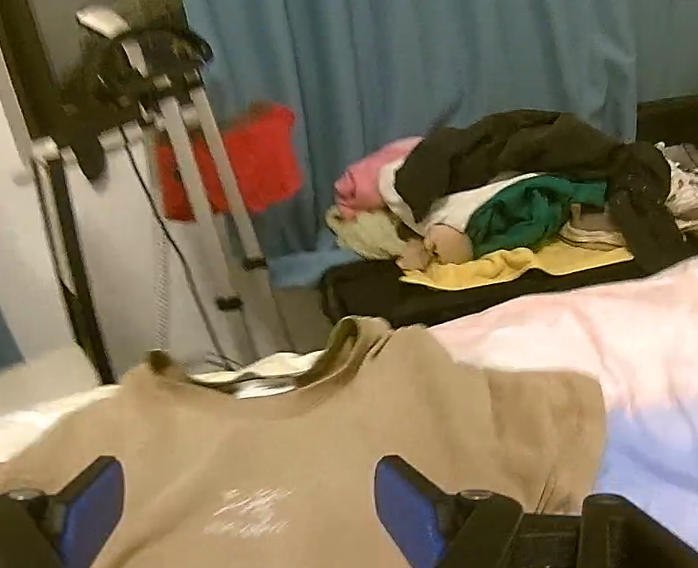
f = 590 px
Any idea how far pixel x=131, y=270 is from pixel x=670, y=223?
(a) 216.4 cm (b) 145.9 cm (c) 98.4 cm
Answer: b
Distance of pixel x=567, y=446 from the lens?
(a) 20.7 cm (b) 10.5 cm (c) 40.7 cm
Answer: c
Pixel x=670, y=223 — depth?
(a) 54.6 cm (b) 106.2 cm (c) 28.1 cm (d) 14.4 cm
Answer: b
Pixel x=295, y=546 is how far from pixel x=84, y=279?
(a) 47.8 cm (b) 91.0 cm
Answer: b
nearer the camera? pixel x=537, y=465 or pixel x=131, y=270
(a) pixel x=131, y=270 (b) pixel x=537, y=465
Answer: b
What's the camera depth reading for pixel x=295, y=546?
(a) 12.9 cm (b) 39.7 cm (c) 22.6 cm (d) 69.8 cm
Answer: b
